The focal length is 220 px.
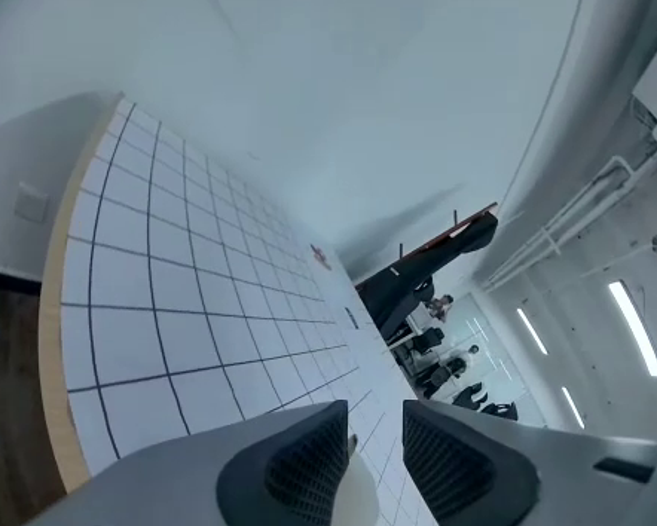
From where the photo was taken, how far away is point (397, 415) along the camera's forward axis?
53.3cm

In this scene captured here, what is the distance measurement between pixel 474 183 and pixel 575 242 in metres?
3.09

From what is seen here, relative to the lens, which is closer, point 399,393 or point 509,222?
point 399,393

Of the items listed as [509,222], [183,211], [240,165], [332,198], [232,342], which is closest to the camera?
[232,342]

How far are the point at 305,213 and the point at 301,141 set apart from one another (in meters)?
0.29

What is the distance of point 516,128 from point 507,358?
4.57 m

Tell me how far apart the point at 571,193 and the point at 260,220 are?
3.96 metres

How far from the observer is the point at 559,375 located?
9.237ft

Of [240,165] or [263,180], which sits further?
[263,180]

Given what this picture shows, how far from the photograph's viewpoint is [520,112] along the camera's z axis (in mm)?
745

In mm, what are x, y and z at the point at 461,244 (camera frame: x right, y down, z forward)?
(750, -124, 1137)

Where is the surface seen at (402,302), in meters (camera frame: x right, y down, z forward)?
(0.417, 0.224, 1.216)

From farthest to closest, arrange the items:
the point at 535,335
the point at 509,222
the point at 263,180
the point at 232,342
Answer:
the point at 535,335, the point at 509,222, the point at 263,180, the point at 232,342

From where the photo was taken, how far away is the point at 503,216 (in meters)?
1.95

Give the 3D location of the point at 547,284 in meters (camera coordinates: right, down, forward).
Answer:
(4.536, 0.328, 3.297)

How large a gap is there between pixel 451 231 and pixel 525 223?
9.080 feet

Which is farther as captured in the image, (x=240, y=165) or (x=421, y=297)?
(x=421, y=297)

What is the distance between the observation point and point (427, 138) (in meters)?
0.77

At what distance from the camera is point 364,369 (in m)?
0.57

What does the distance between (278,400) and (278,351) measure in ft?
0.27

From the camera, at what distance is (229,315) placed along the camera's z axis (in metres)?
0.30

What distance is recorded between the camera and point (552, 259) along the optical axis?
9.587ft

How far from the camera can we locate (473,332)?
3.84 meters
